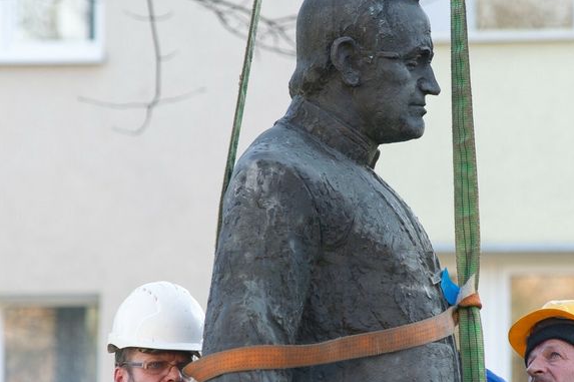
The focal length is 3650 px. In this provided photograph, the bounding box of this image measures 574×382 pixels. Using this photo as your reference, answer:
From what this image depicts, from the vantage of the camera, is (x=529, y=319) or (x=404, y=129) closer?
(x=404, y=129)

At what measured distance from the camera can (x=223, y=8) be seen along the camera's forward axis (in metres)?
23.1

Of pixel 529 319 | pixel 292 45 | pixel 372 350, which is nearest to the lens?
pixel 372 350

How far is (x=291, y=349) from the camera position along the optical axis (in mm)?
7075

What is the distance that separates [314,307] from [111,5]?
15.7m

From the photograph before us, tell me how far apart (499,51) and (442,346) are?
15425mm

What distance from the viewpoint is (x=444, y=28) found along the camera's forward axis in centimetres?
2245

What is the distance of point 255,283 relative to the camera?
7.05 m

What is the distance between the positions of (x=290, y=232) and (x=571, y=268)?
618 inches

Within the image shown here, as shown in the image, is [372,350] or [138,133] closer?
[372,350]

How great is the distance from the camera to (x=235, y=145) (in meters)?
8.17

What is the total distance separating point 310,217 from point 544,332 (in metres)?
2.49

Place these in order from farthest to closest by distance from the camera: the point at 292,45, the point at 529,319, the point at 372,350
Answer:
the point at 292,45
the point at 529,319
the point at 372,350

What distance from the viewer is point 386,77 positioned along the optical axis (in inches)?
295

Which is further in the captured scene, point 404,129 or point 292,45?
point 292,45

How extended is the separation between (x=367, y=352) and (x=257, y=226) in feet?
1.20

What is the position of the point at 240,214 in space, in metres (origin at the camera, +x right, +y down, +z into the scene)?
(-0.09, 0.04, 7.13)

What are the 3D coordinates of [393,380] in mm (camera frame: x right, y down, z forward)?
(212, 377, 7270)

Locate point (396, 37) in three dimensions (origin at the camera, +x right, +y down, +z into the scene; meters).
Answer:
(0.22, -0.31, 7.48)

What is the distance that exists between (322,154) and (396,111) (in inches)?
7.5

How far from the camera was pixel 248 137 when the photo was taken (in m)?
22.2

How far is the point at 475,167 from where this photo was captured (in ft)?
25.2

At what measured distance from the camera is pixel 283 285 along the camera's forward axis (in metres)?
7.10
